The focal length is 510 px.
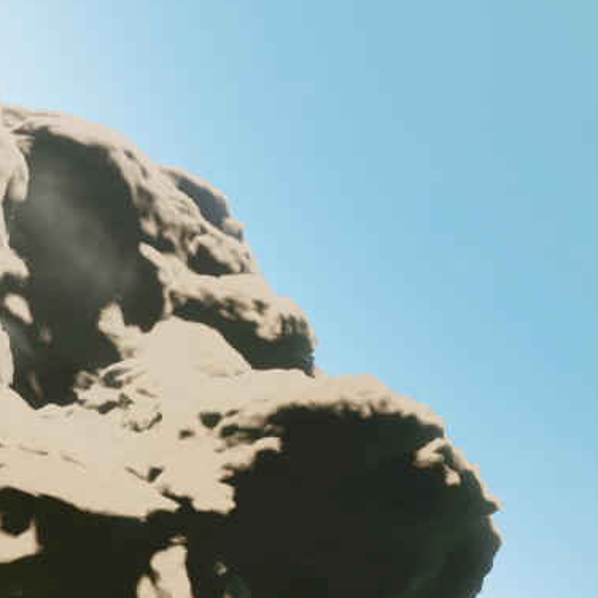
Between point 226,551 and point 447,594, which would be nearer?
point 226,551

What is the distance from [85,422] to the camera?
55.5 m

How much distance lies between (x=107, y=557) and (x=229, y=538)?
974cm

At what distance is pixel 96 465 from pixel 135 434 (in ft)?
37.1

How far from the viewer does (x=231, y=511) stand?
38.1 meters

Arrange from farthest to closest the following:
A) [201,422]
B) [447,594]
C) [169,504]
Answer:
1. [447,594]
2. [201,422]
3. [169,504]

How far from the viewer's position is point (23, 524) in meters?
29.3

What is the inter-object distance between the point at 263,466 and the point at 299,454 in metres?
3.13

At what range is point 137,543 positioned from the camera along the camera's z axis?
33.0 meters

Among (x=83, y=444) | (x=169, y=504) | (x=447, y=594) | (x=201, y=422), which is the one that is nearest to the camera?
(x=169, y=504)

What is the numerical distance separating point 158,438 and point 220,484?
26.0 ft

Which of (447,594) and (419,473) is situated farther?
(447,594)

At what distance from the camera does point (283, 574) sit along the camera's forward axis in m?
40.6

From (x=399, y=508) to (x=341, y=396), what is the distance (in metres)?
9.87

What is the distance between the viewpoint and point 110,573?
30978mm

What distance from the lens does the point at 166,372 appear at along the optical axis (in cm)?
6019

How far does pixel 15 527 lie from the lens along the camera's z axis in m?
29.3

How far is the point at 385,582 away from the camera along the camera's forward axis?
42.8m

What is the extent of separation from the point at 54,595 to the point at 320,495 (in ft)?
67.5

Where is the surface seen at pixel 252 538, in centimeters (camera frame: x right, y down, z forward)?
(-379, 1886, 3944)

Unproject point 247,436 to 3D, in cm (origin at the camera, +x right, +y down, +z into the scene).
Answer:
(-443, 1154, 4205)

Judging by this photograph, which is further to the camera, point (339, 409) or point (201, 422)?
point (201, 422)

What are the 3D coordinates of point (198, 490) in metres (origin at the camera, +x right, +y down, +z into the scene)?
(-7.59, 14.27, 37.15)
